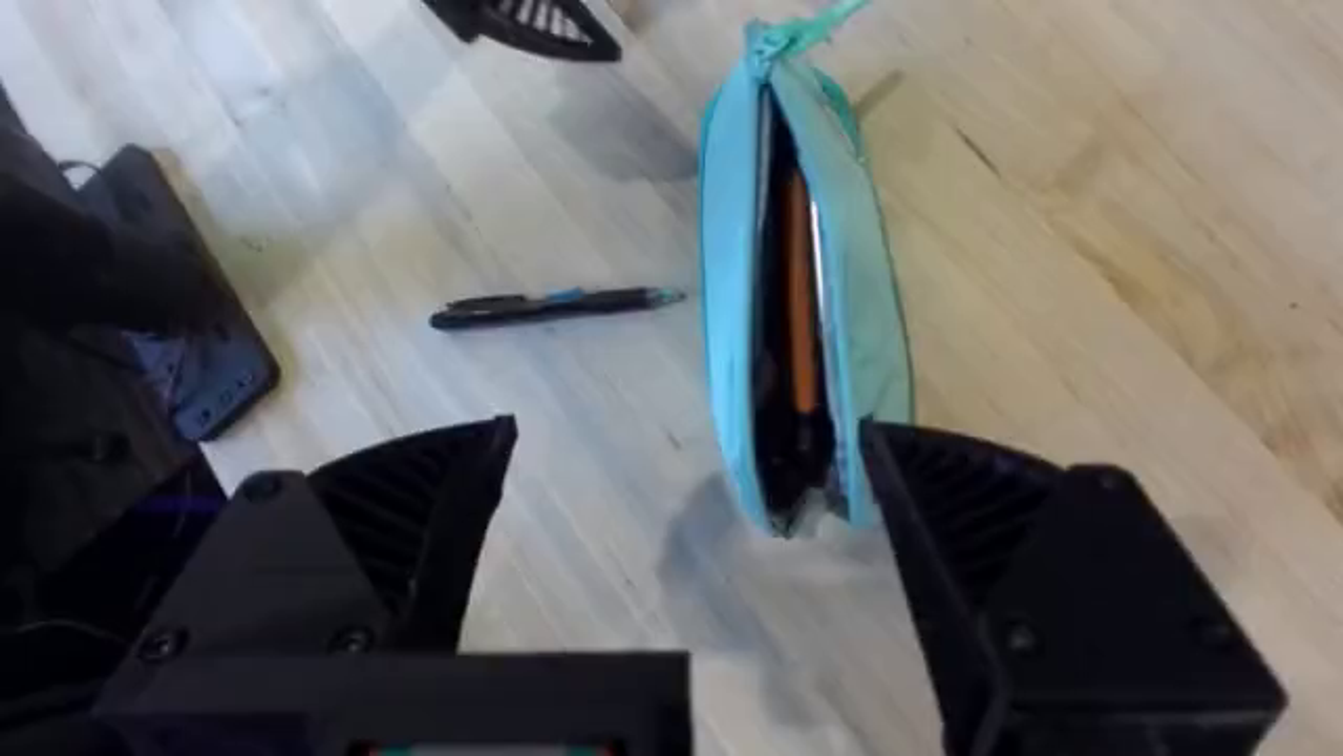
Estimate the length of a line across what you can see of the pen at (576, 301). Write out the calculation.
True span ~ 14.1 cm
Edges: (430, 317), (678, 291)
Span in the image = sqrt((678 - 430)**2 + (317 - 291)**2) = 249 px
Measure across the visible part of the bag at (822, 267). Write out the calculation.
True span ~ 7.9 cm
Edges: (704, 284), (889, 259)
Span in the image = sqrt((889 - 704)**2 + (284 - 259)**2) = 187 px
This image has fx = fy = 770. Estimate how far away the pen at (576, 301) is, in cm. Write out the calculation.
Distance = focal length * true span / span in the image = 770 * 14.1 / 249 = 43.6 cm
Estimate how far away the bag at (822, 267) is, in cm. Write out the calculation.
Distance = focal length * true span / span in the image = 770 * 7.9 / 187 = 32.5 cm
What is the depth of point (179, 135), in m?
0.50
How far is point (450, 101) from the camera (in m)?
0.46
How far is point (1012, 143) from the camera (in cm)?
37.9
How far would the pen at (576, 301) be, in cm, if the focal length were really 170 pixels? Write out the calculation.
Distance = focal length * true span / span in the image = 170 * 14.1 / 249 = 9.6 cm
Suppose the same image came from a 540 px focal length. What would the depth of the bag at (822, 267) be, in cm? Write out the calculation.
Distance = focal length * true span / span in the image = 540 * 7.9 / 187 = 22.8 cm
